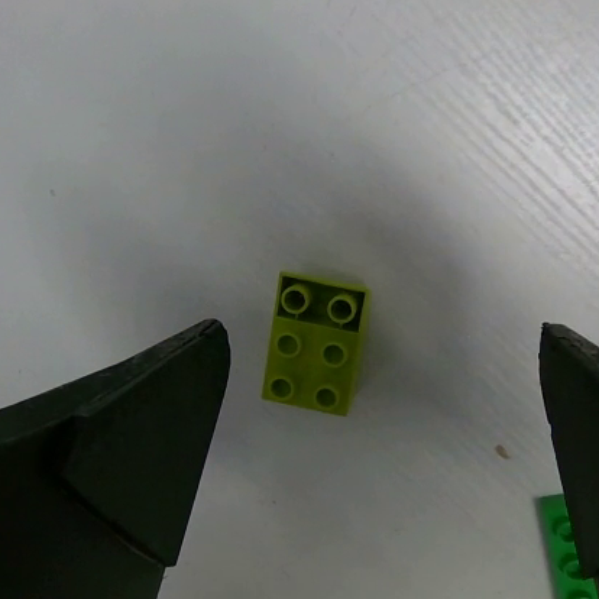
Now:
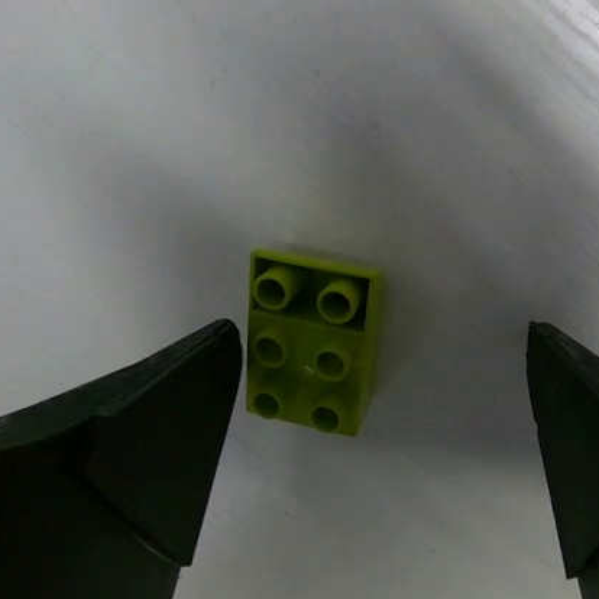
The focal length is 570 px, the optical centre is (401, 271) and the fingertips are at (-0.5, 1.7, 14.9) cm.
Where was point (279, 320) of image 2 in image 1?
[295, 322]
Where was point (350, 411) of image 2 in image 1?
[345, 394]
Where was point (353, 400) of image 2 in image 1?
[347, 384]
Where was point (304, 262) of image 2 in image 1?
[317, 280]
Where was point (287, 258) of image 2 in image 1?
[304, 277]
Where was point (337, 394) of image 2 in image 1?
[337, 378]
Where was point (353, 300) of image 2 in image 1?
[353, 306]
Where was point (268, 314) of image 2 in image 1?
[287, 318]
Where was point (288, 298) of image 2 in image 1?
[306, 305]
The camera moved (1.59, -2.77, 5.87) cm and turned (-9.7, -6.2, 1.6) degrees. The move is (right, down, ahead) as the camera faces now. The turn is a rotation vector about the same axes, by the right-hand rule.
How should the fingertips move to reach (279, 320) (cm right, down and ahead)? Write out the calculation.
Match in image 1: (295, 322)
Lens distortion: small
With the camera's turn undone = (295, 322) rotated by (9.7, 6.2, -1.6) degrees = (358, 227)
Disparity in y = 227 - 320 = -93 px
Pixels from centre = 227 - 271 = -44 px
Depth = (focal length × move down - pixels from centre × move ahead) / disparity = (570 × (-2.77) - (-44) × 5.87) / (-93) = (-1578.9 - (-258.28)) / (-93) = -1320.62 / (-93) = 14.2 cm
Right of the camera = (x - centre x) × depth / focal length = (279 - 401) × 14.2 / 570 = -3.0 cm
Down from the camera = (y - centre y) × depth / focal length = (320 - 271) × 14.2 / 570 = 1.2 cm
Offset = (right, down, depth) - fingertips = (-3.0, 1.2, 14.2) - (-0.5, 1.7, 14.9) = (-2.5, -0.5, -0.7) cm
Would closing now pinch that exact spot? maybe
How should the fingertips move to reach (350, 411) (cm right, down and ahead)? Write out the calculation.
Match in image 1: (345, 394)
Lens distortion: small
With the camera's turn undone = (345, 394) rotated by (9.7, 6.2, -1.6) degrees = (410, 296)
Disparity in y = 296 - 411 = -115 px
Pixels from centre = 296 - 271 = 25 px
Depth = (focal length × move down - pixels from centre × move ahead) / disparity = (570 × (-2.77) - 25 × 5.87) / (-115) = (-1578.9 - 146.75) / (-115) = -1725.65 / (-115) = 15.0 cm
Right of the camera = (x - centre x) × depth / focal length = (350 - 401) × 15.0 / 570 = -1.3 cm
Down from the camera = (y - centre y) × depth / focal length = (411 - 271) × 15.0 / 570 = 3.7 cm
Offset = (right, down, depth) - fingertips = (-1.3, 3.7, 15.0) - (-0.5, 1.7, 14.9) = (-0.8, 2.0, 0.1) cm
Would closing now pinch that exact spot? maybe
